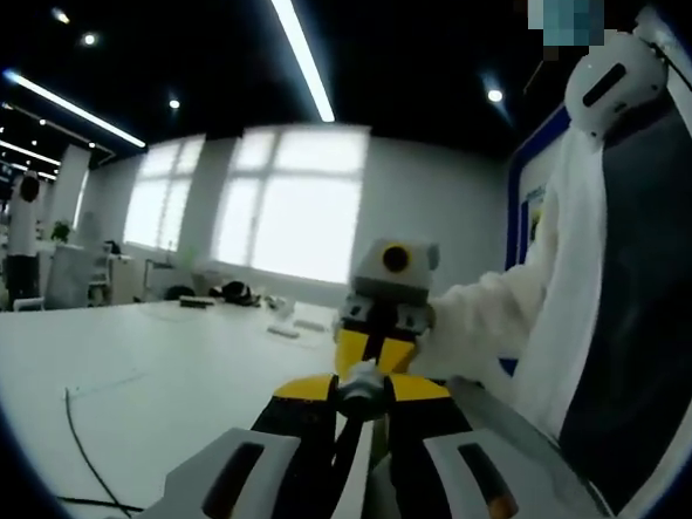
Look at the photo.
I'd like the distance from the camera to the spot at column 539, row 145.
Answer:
The depth is 4.9 ft.
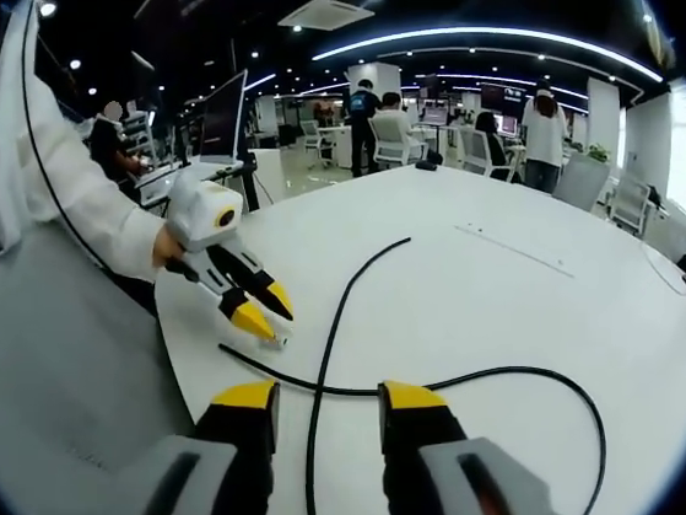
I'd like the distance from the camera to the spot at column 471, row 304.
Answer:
The depth is 1.0 ft.
